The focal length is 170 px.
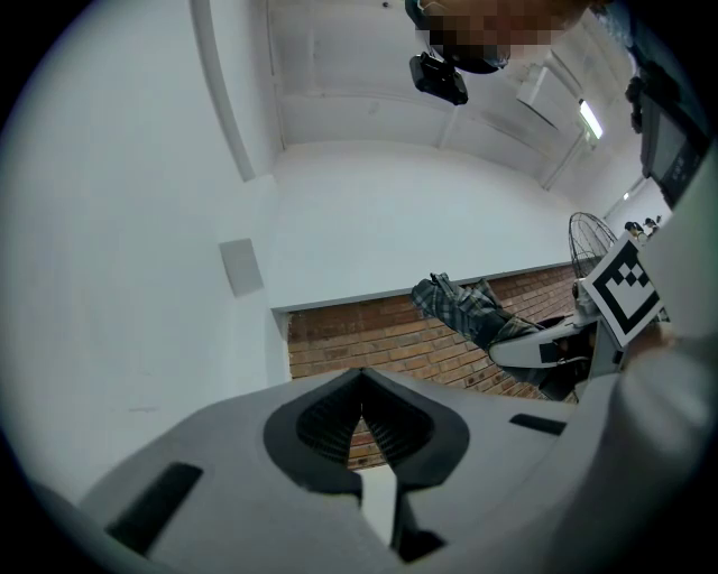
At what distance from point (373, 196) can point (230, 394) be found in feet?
4.176

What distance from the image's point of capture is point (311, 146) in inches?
53.55

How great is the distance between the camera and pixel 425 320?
0.872 meters

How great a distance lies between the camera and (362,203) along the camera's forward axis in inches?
39.29

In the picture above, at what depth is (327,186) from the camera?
41.56 inches

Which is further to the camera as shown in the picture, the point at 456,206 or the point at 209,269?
the point at 456,206

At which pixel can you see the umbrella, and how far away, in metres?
(462, 311), 0.188 metres

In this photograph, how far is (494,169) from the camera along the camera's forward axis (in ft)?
5.260

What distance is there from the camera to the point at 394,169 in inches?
48.20

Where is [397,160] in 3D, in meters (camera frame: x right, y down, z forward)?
(0.344, -1.140, 1.308)

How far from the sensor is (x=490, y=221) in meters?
1.072

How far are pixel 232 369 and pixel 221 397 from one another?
0.118 metres

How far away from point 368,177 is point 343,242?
0.669 m

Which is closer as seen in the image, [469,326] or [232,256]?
[469,326]

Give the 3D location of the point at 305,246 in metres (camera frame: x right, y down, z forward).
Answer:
(-0.277, -0.206, 0.830)

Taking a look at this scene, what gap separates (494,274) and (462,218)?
17.87 inches

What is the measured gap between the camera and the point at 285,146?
51.70 inches

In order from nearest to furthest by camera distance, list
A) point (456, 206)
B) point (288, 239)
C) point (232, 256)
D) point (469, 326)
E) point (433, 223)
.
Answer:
point (469, 326)
point (232, 256)
point (288, 239)
point (433, 223)
point (456, 206)
